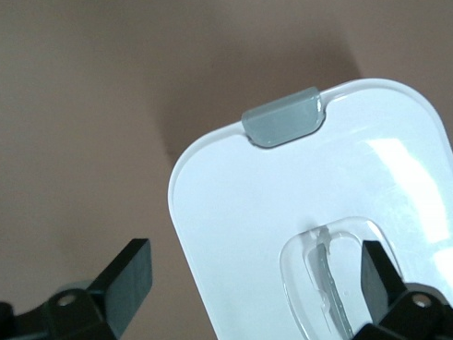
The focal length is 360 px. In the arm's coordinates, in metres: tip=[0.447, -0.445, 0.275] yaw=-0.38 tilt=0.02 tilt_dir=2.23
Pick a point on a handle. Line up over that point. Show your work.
Handle: at (327, 268)
Spot straight below the gripper: (268, 189)
Offset right in the picture ≈ 0.047 m
Offset up in the picture ≈ -0.067 m
Picture right, in the arm's axes = (cos(yaw), sin(yaw)) = (cos(-0.38), sin(-0.38)) = (0.929, -0.371)
Picture up, in the arm's axes = (-sin(yaw), cos(yaw)) = (0.371, 0.929)
Move = offset right · picture right + offset up · picture up = 0.047 · (0.929, -0.371) + (-0.067) · (0.371, 0.929) = (0.019, -0.080) m
Goal = tip + move = (0.447, -0.445) + (0.019, -0.080) = (0.466, -0.525) m
Distance to move = √(0.019² + (-0.080)²) = 0.082 m
Lined up before the move (within 0.02 m)? 0.082 ≥ 0.02, so no
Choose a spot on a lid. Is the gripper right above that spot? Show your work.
Lid: at (248, 203)
Spot straight below the gripper: (268, 189)
Offset right in the picture ≈ -0.017 m
Offset up in the picture ≈ -0.012 m
Picture right, in the arm's axes = (cos(yaw), sin(yaw)) = (cos(-0.38), sin(-0.38)) = (0.929, -0.371)
Picture up, in the arm's axes = (-sin(yaw), cos(yaw)) = (0.371, 0.929)
Move = offset right · picture right + offset up · picture up = -0.017 · (0.929, -0.371) + (-0.012) · (0.371, 0.929) = (-0.020, -0.005) m
Goal = tip + move = (0.447, -0.445) + (-0.020, -0.005) = (0.427, -0.450) m
Distance to move = √((-0.020)² + (-0.005)²) = 0.021 m
Lined up (within 0.02 m)? 0.021 ≥ 0.02, so no
